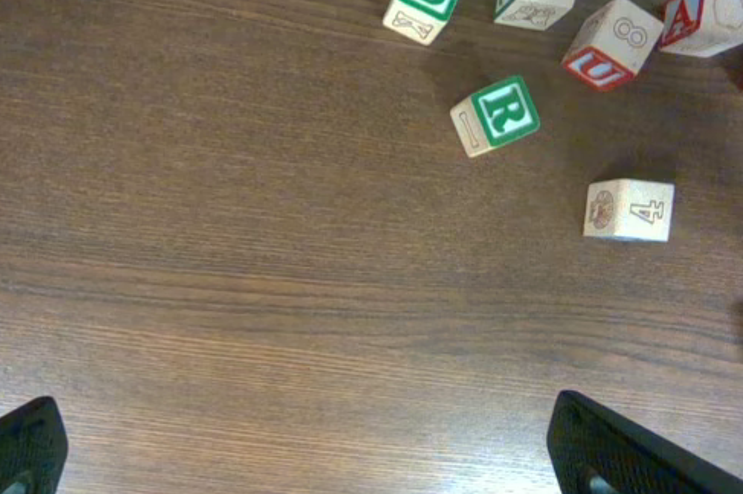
Input: Left or right of the claw is the top block @ x=711, y=14?
Output: Right
Input: How far is it, along the gripper's heading, from the fingertips to the green-faced block @ x=504, y=107?
Output: 7.4 in
Input: How much more forward travel do the fingers need to be level with the top block @ x=711, y=14?
Output: 8.5 in
